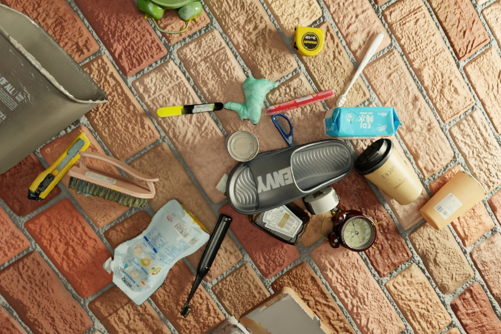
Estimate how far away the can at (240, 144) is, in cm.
77.0
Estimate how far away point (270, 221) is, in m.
0.811
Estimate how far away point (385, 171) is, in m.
0.816
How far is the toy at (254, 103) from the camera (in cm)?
82.0
